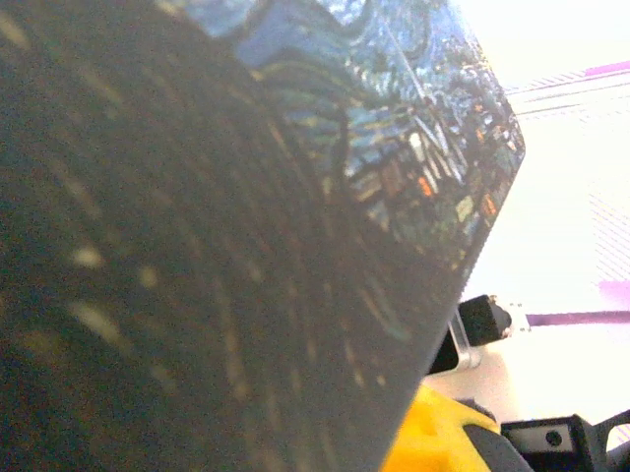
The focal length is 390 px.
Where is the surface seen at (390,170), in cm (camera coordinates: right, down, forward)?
(1.3, -1.1, 6.3)

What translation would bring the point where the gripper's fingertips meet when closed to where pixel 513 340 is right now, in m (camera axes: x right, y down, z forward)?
(0.101, 0.017, 0.100)

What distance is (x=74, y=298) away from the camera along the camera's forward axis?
0.037m

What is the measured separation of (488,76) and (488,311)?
12.8 cm

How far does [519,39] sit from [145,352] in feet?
2.101

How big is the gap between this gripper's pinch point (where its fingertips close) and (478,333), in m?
0.129

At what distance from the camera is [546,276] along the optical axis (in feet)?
1.897

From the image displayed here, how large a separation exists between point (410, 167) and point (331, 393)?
0.128 feet

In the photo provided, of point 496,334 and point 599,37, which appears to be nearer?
point 496,334

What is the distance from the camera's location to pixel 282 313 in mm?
47

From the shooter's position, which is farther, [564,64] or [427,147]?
[564,64]

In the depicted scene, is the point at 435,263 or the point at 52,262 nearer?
the point at 52,262

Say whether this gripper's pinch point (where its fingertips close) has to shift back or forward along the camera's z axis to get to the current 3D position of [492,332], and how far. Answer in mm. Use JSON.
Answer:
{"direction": "forward", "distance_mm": 96}

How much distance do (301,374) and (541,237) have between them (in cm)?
65.7

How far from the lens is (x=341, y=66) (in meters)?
0.061

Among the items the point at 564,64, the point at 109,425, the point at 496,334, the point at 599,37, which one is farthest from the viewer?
the point at 564,64

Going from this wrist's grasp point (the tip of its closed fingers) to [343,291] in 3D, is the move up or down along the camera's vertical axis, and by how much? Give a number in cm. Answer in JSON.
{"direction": "up", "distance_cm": 2.8}

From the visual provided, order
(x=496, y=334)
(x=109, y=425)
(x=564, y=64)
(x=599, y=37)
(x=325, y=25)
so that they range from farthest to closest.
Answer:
1. (x=564, y=64)
2. (x=599, y=37)
3. (x=496, y=334)
4. (x=325, y=25)
5. (x=109, y=425)

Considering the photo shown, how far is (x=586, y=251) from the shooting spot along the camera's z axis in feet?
1.854

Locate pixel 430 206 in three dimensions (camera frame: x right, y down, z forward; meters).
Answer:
(0.021, -0.005, 0.067)

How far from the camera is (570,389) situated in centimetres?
52.5

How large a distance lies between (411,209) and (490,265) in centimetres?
61.9

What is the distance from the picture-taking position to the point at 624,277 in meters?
0.537

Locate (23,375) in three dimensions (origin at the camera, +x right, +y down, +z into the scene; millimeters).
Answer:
(-25, 12, 34)

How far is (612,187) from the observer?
1.872ft

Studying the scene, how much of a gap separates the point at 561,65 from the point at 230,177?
0.692m

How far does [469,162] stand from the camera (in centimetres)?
8.0
